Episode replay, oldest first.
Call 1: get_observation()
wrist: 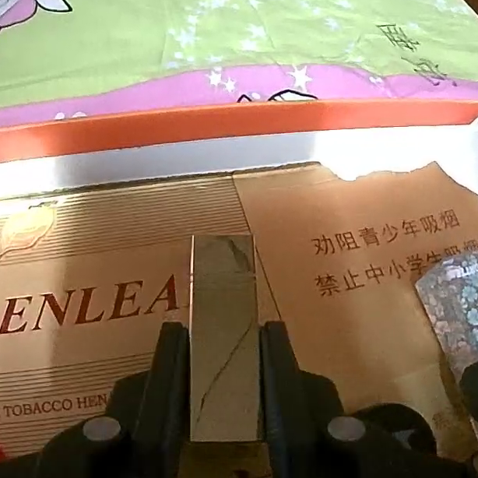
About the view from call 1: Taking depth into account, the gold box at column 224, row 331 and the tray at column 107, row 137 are seven centimetres apart.
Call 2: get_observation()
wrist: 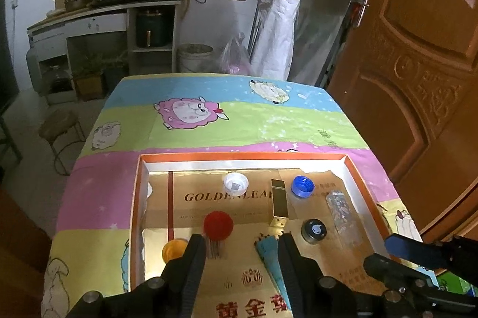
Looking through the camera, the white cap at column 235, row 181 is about twenty-eight centimetres away.
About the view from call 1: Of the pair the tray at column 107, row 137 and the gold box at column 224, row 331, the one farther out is the tray.
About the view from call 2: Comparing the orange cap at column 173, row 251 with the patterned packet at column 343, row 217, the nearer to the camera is the orange cap.
